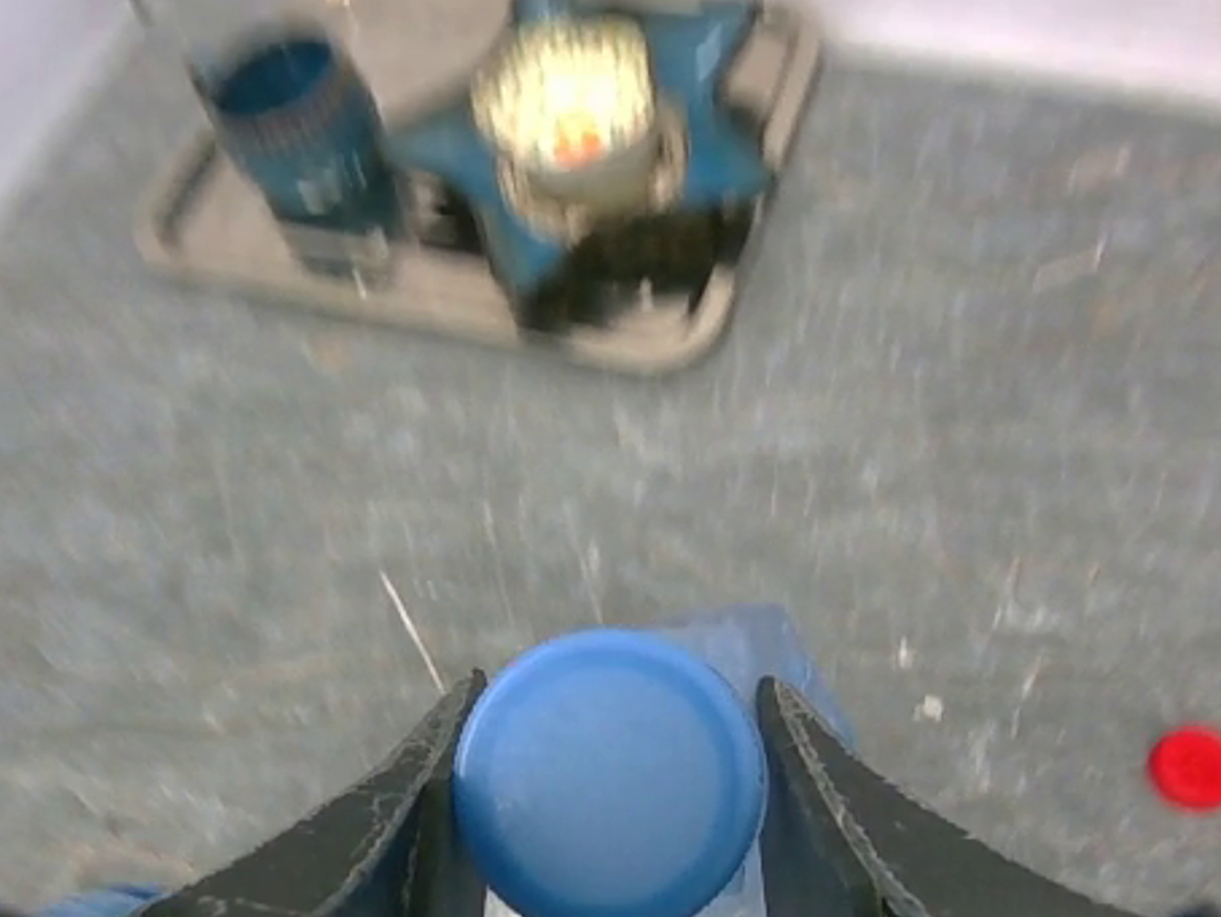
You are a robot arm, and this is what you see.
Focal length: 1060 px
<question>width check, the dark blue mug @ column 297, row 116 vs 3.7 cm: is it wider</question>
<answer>yes</answer>
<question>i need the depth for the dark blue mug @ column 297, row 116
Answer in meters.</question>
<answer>0.539 m</answer>
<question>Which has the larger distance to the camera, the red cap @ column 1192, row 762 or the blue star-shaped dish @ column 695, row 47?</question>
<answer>the blue star-shaped dish</answer>
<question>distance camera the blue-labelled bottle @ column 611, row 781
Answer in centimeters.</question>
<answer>11.3 cm</answer>
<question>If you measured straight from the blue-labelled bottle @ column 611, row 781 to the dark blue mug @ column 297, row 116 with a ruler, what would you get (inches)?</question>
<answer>20.7 in</answer>
